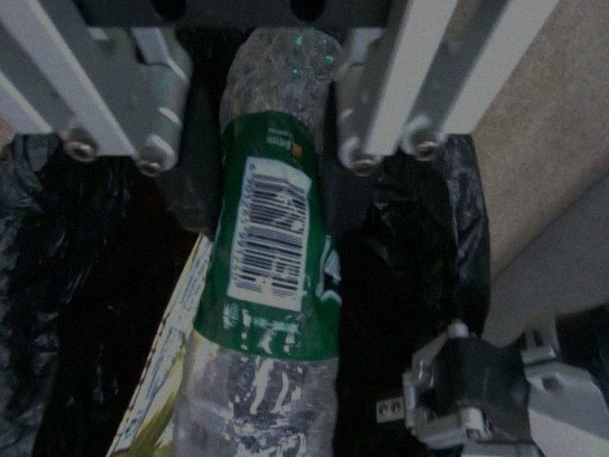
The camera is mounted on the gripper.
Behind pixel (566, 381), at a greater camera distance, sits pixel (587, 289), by 26.8 cm.
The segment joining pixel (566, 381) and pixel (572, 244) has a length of 41.9 cm.
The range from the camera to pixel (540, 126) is 46.0 cm.
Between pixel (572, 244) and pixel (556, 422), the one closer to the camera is pixel (556, 422).
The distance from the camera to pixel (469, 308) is 18.8 cm.
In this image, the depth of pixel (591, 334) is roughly 13.9 cm.
